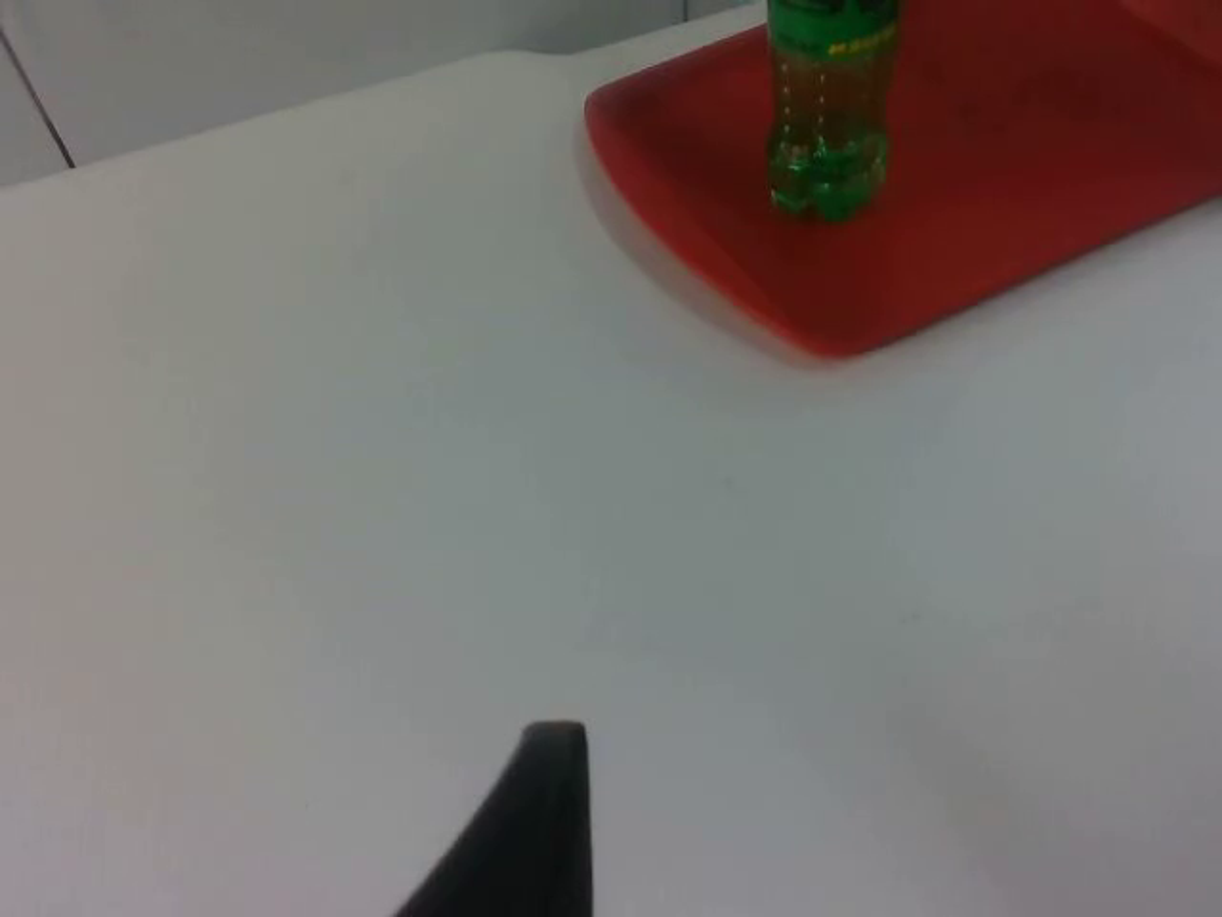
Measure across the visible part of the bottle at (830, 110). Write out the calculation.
True size: about 5.2 cm
Endpoints: (774, 110), (883, 110)
Size in the image = 883 - 774 = 109 px
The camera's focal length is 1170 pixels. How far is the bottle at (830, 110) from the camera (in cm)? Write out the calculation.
Distance from the camera = focal length * true size / size in the image = 1170 * 5.2 / 109 = 55.8 cm
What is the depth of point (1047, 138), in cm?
63.8
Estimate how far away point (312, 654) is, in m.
0.47
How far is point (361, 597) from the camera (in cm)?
48.6
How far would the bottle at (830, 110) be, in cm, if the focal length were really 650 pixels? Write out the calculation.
Distance from the camera = focal length * true size / size in the image = 650 * 5.2 / 109 = 31.0 cm
